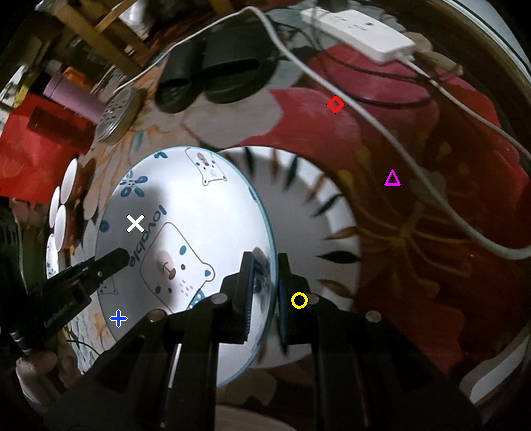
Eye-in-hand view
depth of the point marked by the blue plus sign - 13.9 cm
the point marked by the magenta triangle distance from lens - 16.2 cm
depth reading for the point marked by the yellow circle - 7.9 cm
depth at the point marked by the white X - 17.0 cm
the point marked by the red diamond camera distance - 19.5 cm
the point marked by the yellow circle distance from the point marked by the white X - 16.7 cm
